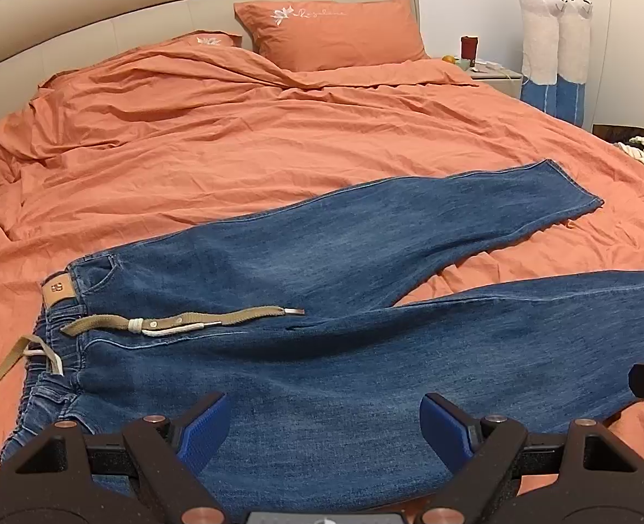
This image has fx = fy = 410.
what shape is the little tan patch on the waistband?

roughly rectangular

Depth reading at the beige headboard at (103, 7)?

The camera is 105 cm from the beige headboard at (103, 7).

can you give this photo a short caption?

blue jeans laid out on an orange bed

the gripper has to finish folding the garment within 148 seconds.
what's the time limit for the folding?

148 seconds

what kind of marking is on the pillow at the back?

white leafy design with lettering

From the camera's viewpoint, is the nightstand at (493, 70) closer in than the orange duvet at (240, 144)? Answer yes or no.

No.

